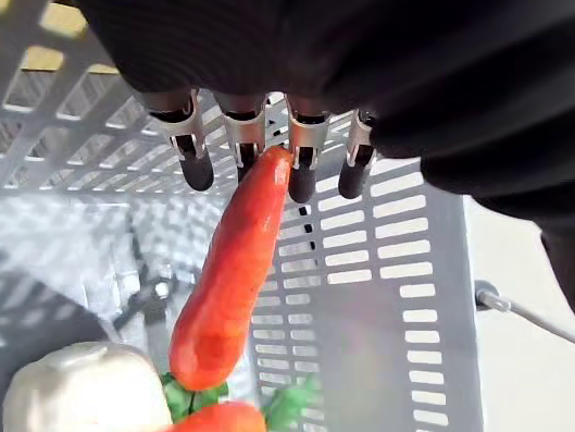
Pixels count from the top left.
farther item, point (294, 358) vs point (436, 311): point (294, 358)
depth gap point (96, 214) vs point (302, 44): 17.8 centimetres
extra depth of point (305, 152) over point (199, 60): 6.6 centimetres
depth to point (165, 272): 26.8 centimetres
